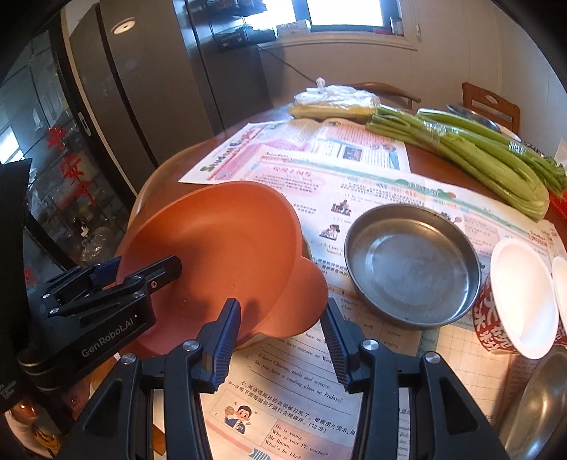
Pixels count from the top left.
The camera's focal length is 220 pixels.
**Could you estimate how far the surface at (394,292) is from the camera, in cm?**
16.5

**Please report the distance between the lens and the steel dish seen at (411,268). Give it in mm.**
175

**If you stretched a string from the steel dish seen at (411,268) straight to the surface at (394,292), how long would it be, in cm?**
3.1

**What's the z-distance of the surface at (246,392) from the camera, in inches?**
5.3

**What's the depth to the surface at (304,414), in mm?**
119

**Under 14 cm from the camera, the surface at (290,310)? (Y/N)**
Y

